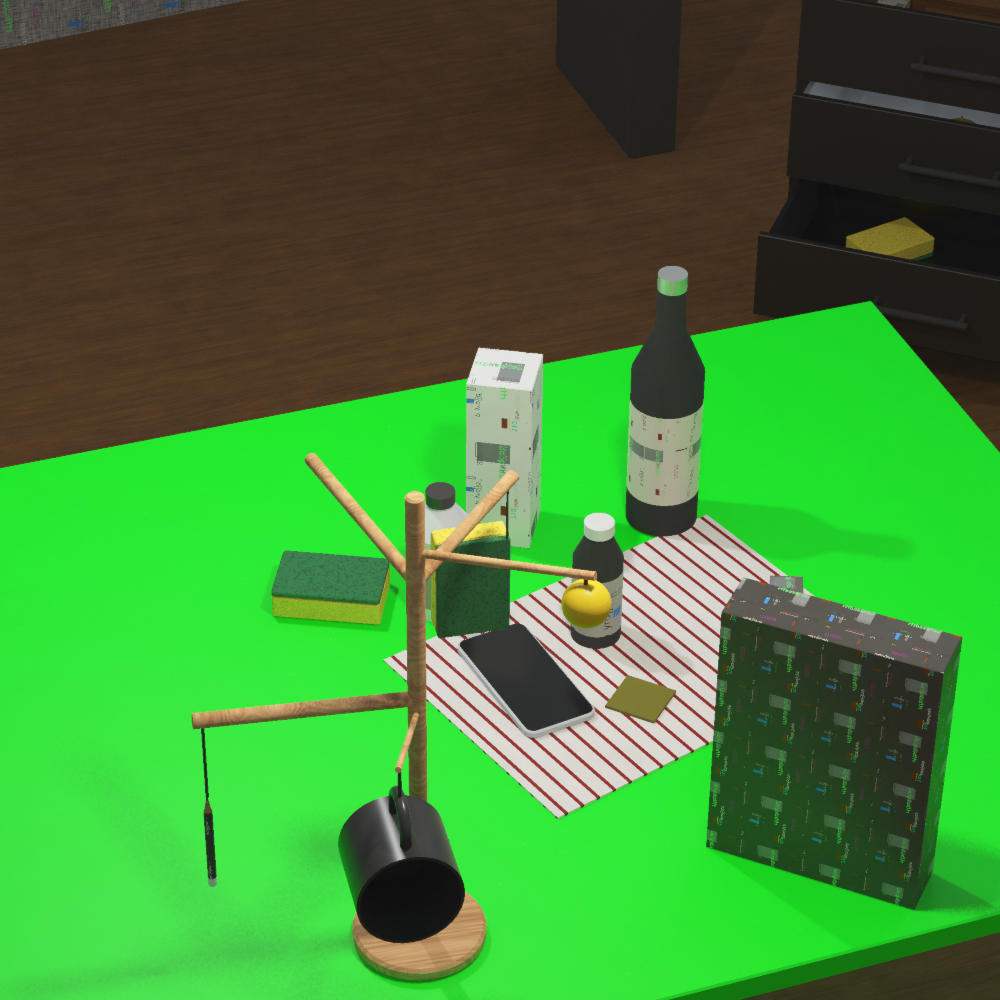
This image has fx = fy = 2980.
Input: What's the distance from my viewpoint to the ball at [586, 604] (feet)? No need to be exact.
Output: 8
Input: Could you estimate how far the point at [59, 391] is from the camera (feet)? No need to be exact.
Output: 15
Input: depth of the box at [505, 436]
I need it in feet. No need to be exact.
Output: 10
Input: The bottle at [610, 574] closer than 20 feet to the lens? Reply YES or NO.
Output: YES
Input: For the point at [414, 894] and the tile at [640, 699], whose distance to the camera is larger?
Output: tile at [640, 699]
